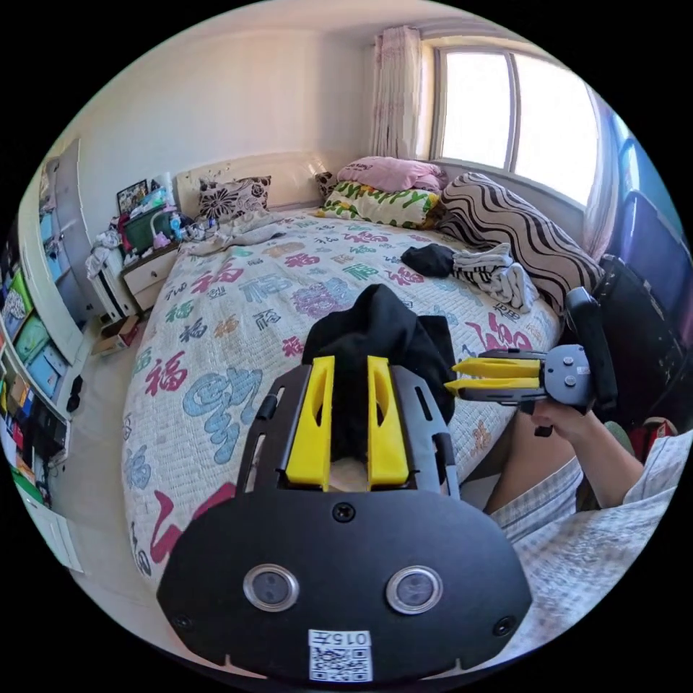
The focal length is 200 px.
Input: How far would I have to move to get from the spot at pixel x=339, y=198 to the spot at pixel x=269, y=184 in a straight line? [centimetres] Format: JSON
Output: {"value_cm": 66.8}
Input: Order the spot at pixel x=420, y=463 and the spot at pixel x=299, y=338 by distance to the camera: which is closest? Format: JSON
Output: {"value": "spot at pixel x=420, y=463"}
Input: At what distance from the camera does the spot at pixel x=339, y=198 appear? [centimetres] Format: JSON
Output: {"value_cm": 124.7}
